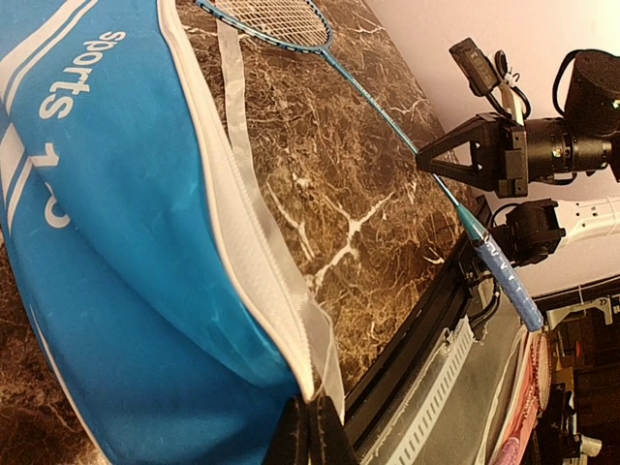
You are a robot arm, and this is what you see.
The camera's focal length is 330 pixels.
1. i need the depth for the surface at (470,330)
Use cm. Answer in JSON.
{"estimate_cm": 42.2}
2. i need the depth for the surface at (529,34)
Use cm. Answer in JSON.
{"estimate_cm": 47.1}
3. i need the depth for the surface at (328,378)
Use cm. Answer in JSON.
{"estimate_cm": 23.6}
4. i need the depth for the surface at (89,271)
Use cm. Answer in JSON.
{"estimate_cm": 11.1}
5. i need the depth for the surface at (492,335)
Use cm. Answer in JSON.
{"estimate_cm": 48.2}
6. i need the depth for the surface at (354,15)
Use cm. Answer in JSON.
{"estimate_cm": 49.8}
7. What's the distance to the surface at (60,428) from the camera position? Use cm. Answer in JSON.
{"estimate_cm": 11.6}
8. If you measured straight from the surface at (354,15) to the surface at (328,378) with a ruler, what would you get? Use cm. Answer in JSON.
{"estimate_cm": 56.5}
